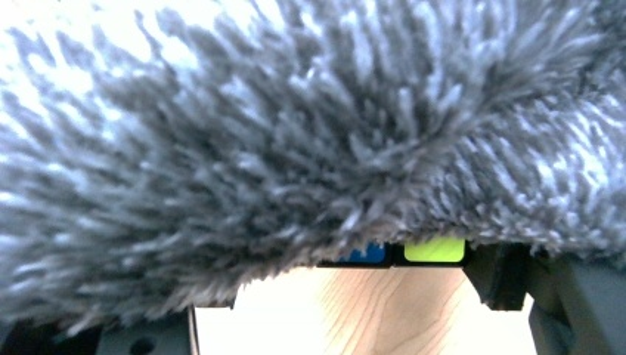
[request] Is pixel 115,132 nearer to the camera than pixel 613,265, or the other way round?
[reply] pixel 115,132
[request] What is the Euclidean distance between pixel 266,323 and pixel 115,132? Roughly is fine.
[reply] approximately 14 centimeters
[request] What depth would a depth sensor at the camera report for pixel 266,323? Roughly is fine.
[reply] approximately 16 centimeters
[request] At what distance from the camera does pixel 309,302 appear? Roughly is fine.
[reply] approximately 16 centimeters
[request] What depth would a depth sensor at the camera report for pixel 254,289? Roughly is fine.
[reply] approximately 17 centimeters
